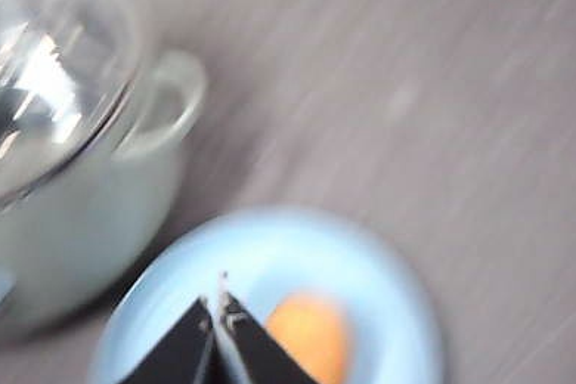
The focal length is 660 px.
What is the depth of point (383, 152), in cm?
49.8
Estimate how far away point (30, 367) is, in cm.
43.9
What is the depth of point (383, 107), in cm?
52.3
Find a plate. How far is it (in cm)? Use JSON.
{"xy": [384, 304], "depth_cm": 41.3}
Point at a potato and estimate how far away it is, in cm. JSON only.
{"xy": [312, 338], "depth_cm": 36.0}
